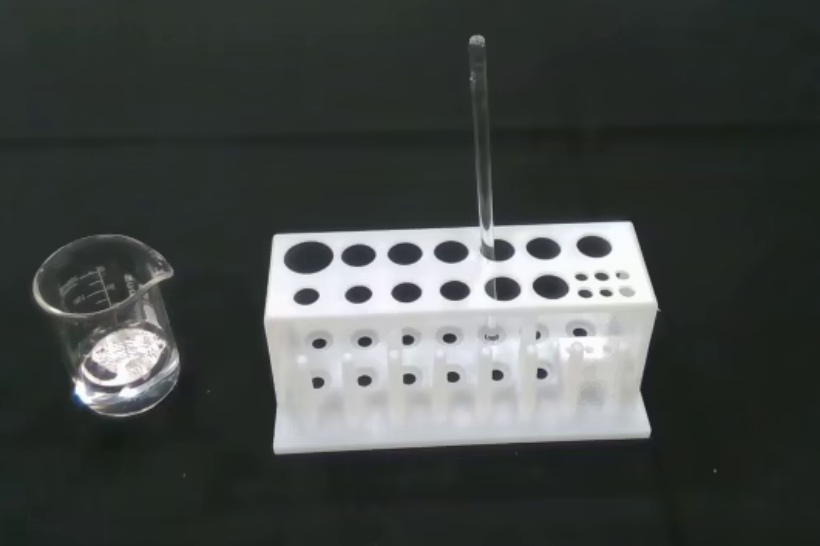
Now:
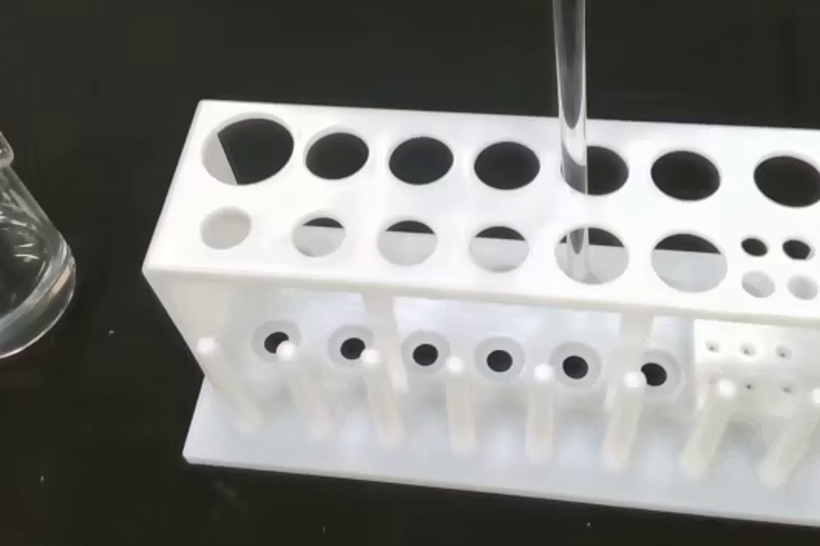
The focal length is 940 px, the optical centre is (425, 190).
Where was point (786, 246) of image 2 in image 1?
[596, 275]
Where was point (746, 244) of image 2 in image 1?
[577, 276]
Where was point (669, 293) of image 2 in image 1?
[543, 300]
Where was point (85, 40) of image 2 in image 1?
[149, 225]
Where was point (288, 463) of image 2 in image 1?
[338, 444]
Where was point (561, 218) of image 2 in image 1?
[484, 273]
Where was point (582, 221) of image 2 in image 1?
[495, 274]
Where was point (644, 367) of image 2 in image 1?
[535, 371]
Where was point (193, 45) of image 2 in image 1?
[223, 222]
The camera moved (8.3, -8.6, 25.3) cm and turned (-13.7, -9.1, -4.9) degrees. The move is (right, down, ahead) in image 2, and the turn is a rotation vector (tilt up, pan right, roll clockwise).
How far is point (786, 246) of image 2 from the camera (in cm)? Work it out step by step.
Same point in image 1: (596, 275)
Lens distortion: small
Corrected for the turn = (596, 275) rotated by (13.7, 9.1, 4.9) degrees = (760, 69)
Shift in y = 69 - 246 = -177 px
Pixels from centre = 69 - 190 = -121 px
Depth = (focal length * move down - pixels from centre * move ahead) / shift = (940 * (-8.6) - (-121) * 25.3) / (-177) = (-8084 - (-3061.3)) / (-177) = -5022.7 / (-177) = 28.4 cm
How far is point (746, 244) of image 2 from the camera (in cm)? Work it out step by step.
Same point in image 1: (577, 276)
Lens distortion: small
Corrected for the turn = (577, 276) rotated by (13.7, 9.1, 4.9) degrees = (739, 69)
Shift in y = 69 - 244 = -175 px
Pixels from centre = 69 - 190 = -121 px
Depth = (focal length * move down - pixels from centre * move ahead) / shift = (940 * (-8.6) - (-121) * 25.3) / (-175) = (-8084 - (-3061.3)) / (-175) = -5022.7 / (-175) = 28.7 cm
